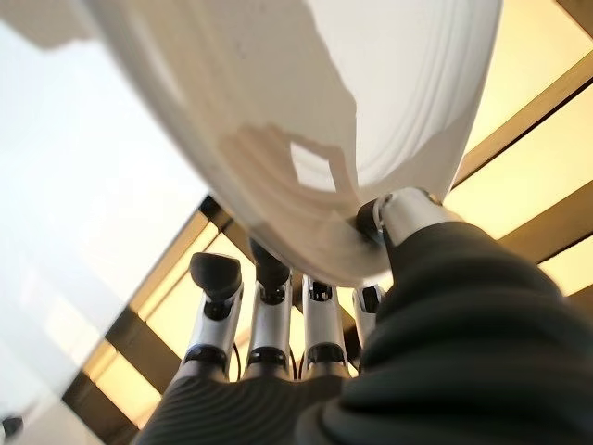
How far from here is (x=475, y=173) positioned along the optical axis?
1.299 ft

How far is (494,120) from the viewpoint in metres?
0.353

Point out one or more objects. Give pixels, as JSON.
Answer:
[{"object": "plate", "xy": [306, 111]}]
